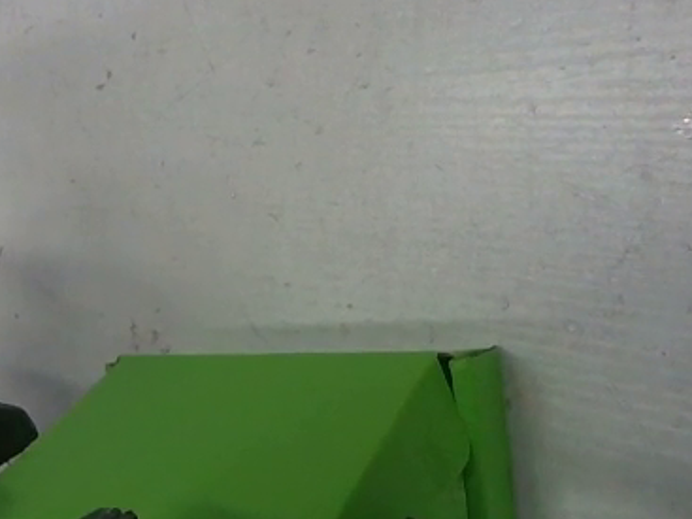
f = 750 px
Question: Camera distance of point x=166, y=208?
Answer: Roughly 263 millimetres from the viewpoint.

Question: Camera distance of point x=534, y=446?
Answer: Roughly 195 millimetres from the viewpoint.

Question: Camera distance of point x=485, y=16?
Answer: Roughly 195 millimetres from the viewpoint.

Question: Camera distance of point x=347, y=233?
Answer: Roughly 222 millimetres from the viewpoint.

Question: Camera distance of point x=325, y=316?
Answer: Roughly 228 millimetres from the viewpoint.

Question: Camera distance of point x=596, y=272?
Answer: Roughly 184 millimetres from the viewpoint.

